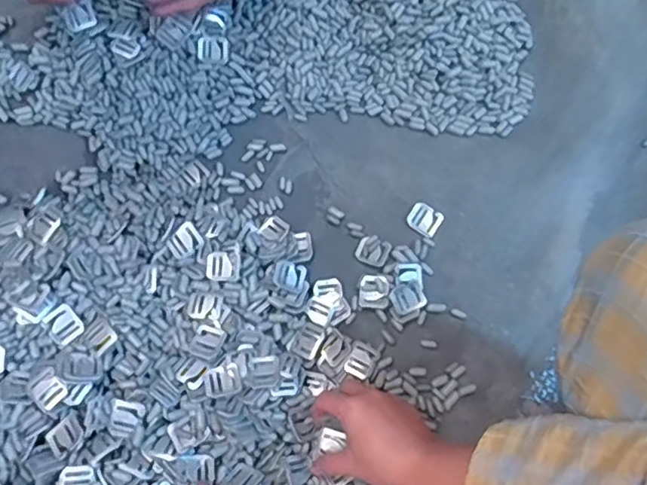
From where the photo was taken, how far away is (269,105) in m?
0.693

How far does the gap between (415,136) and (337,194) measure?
4.58 inches

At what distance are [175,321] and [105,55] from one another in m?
0.323

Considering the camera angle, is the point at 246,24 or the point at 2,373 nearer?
the point at 2,373

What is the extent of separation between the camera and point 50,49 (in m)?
0.694

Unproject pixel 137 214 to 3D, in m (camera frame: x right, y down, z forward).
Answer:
(-0.200, -0.030, 0.619)

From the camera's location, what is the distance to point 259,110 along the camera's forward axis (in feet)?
2.273

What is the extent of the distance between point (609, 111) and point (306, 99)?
0.365 meters

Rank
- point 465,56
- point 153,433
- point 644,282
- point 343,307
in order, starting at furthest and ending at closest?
point 465,56, point 343,307, point 153,433, point 644,282

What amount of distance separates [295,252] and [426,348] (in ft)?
0.566

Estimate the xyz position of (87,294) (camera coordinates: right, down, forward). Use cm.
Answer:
(-23.9, 5.3, 58.6)

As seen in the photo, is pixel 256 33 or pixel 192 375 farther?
pixel 256 33

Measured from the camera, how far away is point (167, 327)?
59.7 cm

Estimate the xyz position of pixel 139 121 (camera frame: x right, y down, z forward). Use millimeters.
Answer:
(-213, -140, 668)

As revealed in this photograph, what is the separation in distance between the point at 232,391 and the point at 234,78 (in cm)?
36.7

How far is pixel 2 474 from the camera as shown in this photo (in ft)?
1.785

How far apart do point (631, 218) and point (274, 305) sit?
39.6cm

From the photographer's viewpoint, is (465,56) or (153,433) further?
(465,56)

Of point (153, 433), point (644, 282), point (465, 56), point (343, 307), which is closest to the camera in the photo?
point (644, 282)

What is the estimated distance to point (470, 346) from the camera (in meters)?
0.602

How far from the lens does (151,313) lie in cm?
60.2

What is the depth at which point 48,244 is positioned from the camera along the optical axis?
1.904 ft

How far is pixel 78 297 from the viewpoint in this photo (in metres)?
0.583
